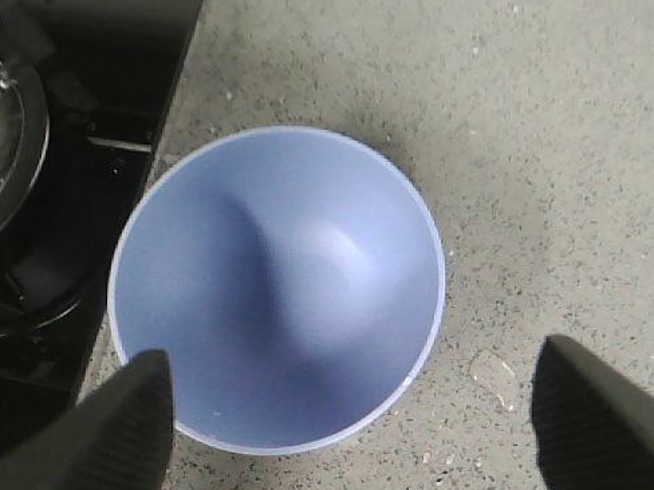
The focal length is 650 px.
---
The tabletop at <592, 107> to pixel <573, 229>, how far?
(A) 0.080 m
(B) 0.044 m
(A) 0.080 m
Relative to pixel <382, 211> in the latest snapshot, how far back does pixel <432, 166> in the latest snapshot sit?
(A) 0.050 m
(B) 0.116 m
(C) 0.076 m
(A) 0.050 m
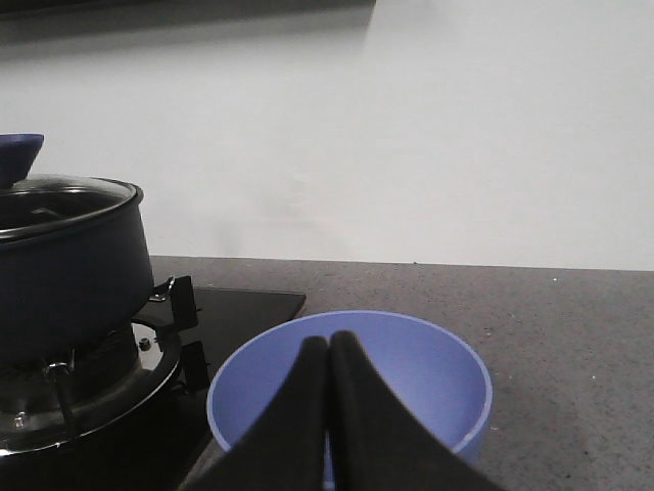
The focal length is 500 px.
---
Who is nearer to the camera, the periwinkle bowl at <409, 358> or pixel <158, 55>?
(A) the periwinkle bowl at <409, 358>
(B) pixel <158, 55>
(A) the periwinkle bowl at <409, 358>
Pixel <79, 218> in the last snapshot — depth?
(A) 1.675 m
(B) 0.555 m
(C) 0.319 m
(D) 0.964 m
(C) 0.319 m
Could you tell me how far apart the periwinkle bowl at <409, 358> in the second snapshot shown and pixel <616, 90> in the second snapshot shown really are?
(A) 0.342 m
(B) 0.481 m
(A) 0.342 m
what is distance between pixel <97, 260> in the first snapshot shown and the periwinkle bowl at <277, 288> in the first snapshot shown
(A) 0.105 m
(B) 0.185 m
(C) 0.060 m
(A) 0.105 m
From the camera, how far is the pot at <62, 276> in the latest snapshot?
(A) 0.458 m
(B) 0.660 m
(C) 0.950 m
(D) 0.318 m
(D) 0.318 m
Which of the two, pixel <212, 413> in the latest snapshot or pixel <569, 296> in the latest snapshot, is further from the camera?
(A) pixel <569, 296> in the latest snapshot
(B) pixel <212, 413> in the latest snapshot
(A) pixel <569, 296> in the latest snapshot
